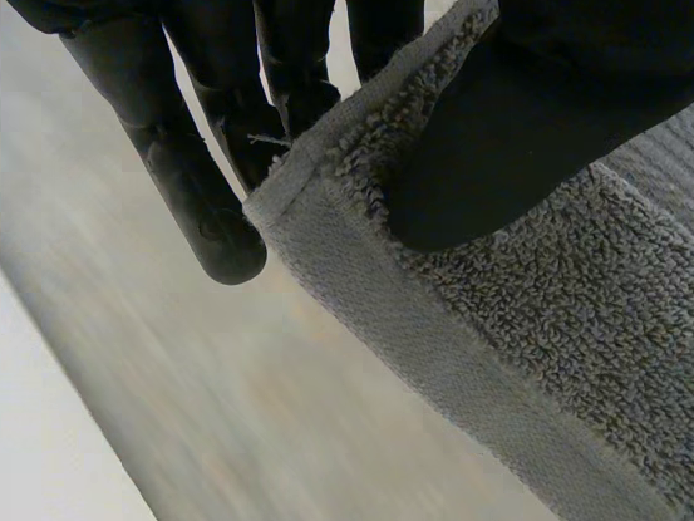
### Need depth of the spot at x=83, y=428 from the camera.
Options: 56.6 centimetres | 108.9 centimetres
56.6 centimetres

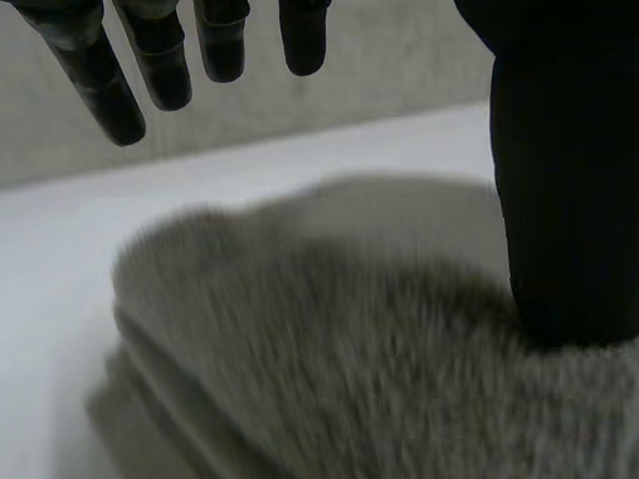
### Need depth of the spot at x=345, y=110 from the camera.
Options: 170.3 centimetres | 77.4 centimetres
77.4 centimetres

